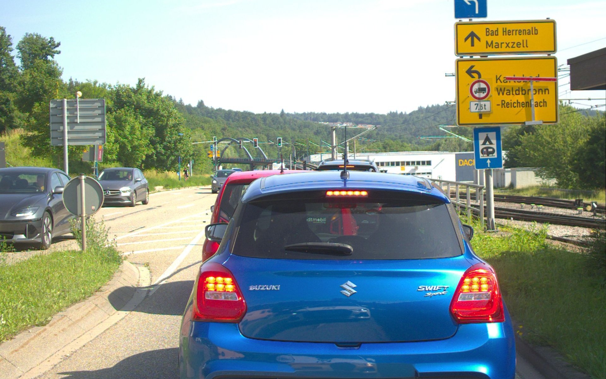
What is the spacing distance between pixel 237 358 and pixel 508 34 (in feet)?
48.7

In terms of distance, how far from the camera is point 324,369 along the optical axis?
5.21 metres

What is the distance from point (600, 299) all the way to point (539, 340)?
8.32 ft

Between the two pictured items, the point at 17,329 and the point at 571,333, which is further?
the point at 17,329

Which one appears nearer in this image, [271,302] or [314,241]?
[271,302]

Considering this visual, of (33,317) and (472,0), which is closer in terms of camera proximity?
(33,317)

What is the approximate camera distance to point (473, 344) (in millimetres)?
5228

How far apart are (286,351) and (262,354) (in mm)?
120

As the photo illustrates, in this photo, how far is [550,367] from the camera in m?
7.91

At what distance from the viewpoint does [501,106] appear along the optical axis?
19.1 metres

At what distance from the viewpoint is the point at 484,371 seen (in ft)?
17.1

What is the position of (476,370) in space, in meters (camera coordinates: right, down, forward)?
(0.84, 0.88, 5.20)

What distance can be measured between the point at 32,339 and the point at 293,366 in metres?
4.11

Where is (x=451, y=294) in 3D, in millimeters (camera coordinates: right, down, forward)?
(738, 530, 5302)

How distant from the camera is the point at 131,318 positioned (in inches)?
428

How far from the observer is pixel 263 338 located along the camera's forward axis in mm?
5266

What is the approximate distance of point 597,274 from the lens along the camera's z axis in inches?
502

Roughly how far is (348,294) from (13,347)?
3946 millimetres

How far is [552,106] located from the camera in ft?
62.7

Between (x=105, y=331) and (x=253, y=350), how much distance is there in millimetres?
5040

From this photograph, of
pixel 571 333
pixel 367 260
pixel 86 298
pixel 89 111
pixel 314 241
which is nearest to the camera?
pixel 367 260

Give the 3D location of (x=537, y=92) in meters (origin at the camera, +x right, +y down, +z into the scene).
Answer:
(4.18, -1.64, 19.11)

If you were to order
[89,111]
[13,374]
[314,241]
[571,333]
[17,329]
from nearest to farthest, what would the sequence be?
[314,241]
[13,374]
[571,333]
[17,329]
[89,111]
